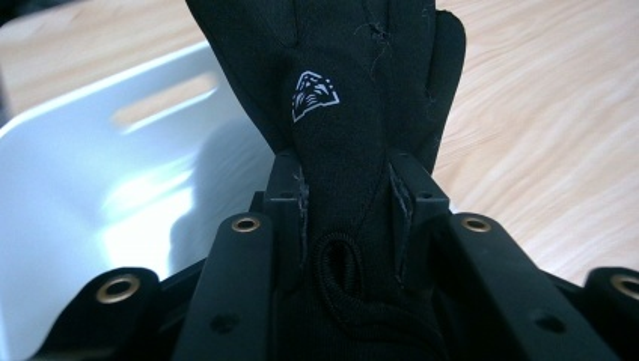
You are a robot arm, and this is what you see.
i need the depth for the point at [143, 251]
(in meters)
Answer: Roughly 0.239 meters.
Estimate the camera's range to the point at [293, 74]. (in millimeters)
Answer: The depth is 119 millimeters.
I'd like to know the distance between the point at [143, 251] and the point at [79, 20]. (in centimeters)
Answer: Around 25.8 centimeters.
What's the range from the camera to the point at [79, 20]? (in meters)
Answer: It's about 0.327 meters away.
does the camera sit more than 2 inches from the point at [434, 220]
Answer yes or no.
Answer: yes
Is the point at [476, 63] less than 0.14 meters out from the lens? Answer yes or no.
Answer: no
